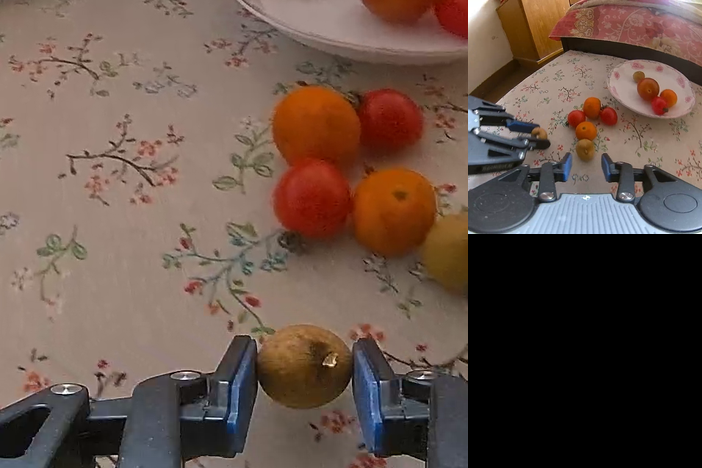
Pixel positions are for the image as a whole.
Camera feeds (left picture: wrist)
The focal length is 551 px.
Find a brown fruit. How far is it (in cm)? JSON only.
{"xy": [303, 366], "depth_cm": 14.4}
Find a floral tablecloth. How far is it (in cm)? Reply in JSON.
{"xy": [31, 140], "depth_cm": 24.6}
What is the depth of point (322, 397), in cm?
14.7
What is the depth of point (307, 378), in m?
0.143
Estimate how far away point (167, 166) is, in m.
0.236
